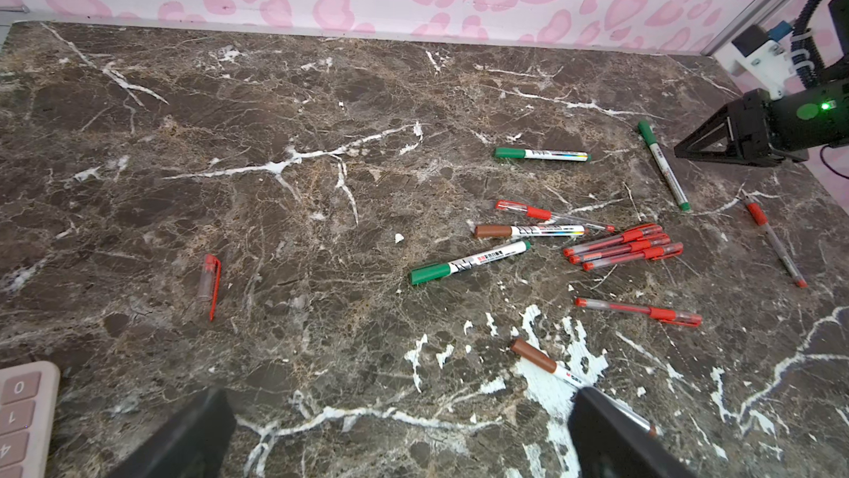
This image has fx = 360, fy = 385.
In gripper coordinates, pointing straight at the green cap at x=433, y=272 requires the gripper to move down.
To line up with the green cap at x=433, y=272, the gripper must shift right.
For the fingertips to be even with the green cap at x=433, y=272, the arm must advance 216 millimeters.
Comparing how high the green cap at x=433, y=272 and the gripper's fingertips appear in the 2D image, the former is higher.
